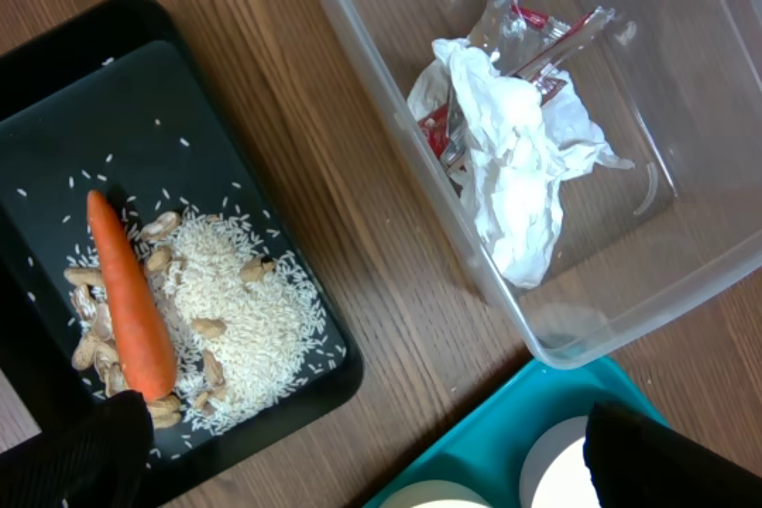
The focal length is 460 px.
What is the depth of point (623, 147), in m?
0.32
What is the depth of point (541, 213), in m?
0.29
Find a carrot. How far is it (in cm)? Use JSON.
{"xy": [129, 305], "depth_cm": 27.9}
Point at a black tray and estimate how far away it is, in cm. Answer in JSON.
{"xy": [2, 155], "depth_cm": 29.0}
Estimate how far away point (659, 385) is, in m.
0.34
